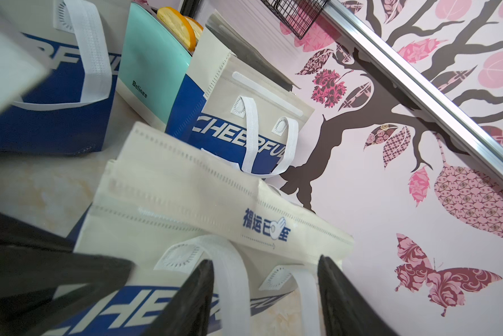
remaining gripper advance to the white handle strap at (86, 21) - 17 centimetres
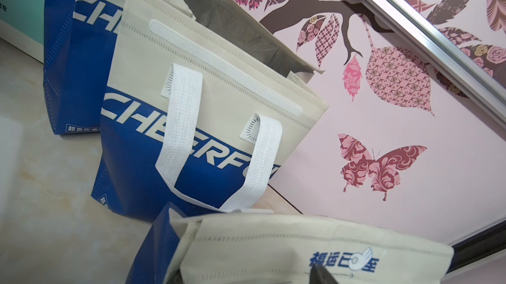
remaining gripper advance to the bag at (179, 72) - 13 centimetres
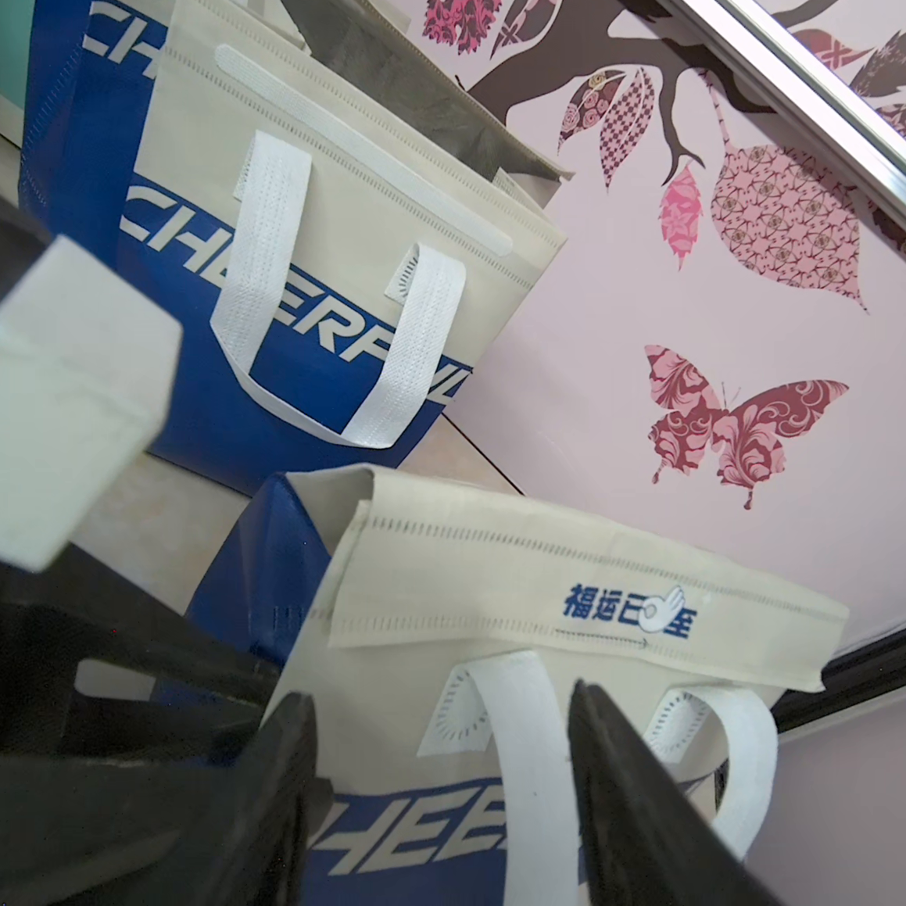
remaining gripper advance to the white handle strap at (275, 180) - 19 centimetres
